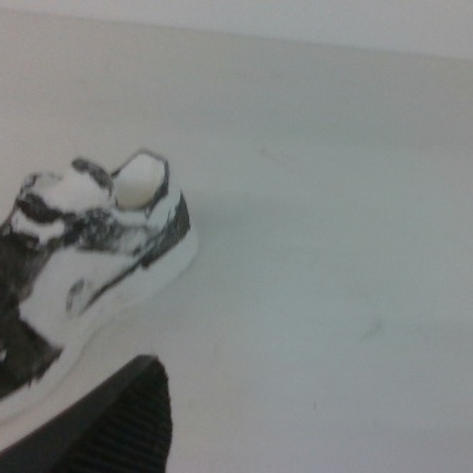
Q1. For alignment with the shoe located at 44,296, would you move the gripper left or right? Tell me briefly.
A1. The answer is left.

Q2. What forward distance along the gripper's axis separates the fingertips from the shoe located at 44,296? Tell me briefly.
A2. 131 mm more.

